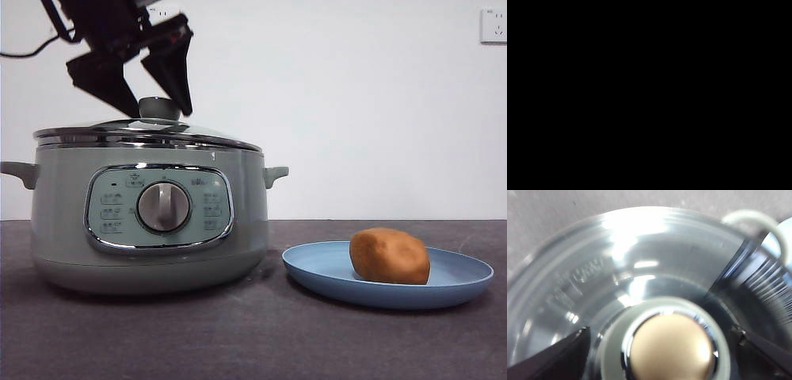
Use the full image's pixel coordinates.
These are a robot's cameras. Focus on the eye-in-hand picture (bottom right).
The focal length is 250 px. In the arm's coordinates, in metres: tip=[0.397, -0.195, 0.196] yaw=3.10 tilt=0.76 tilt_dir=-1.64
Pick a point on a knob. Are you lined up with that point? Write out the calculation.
Knob: pixel (670, 355)
Spot straight below the gripper: (660, 333)
Offset right in the image ≈ 0.004 m
Offset up in the image ≈ -0.014 m
Image right, in the arm's axes = (cos(yaw), sin(yaw)) = (cos(3.10), sin(3.10)) = (-0.999, 0.042)
Image up, in the arm's axes = (-sin(yaw), cos(yaw)) = (-0.042, -0.999)
Move = offset right · image right + offset up · image up = 0.004 · (-0.999, 0.042) + (-0.014) · (-0.042, -0.999) = (-0.003, 0.014) m
Target = tip + move = (0.397, -0.195) + (-0.003, 0.014) = (0.394, -0.181) m
Distance to move = √((-0.003)² + 0.014²) = 0.014 m
Lined up (within 0.02 m)? 0.014 < 0.02, so yes
